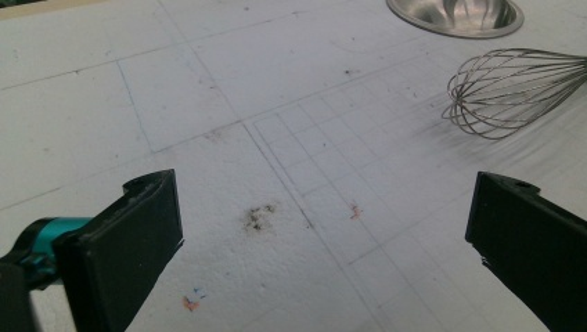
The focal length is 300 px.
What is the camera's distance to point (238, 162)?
7.73 inches

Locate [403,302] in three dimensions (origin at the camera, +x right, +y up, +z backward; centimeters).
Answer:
(5.3, -6.6, -14.5)

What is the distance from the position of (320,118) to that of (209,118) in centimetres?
8.2

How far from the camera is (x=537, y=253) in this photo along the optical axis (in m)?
0.069

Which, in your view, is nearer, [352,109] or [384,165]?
[384,165]

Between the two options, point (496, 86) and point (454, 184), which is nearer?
point (454, 184)

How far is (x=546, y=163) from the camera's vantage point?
7.92 inches

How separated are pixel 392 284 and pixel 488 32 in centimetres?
28.9

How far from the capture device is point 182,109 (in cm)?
22.7

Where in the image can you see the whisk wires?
[512, 89]

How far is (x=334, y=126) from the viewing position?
0.719ft

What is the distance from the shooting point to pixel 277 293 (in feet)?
0.479

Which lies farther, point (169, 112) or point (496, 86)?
point (496, 86)

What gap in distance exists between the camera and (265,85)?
0.248 meters

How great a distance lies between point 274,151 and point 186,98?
0.090m

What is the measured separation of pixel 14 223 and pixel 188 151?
101 mm

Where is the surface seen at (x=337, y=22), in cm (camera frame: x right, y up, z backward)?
(4.6, 15.1, -31.6)

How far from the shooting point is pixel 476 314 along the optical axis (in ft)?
0.465
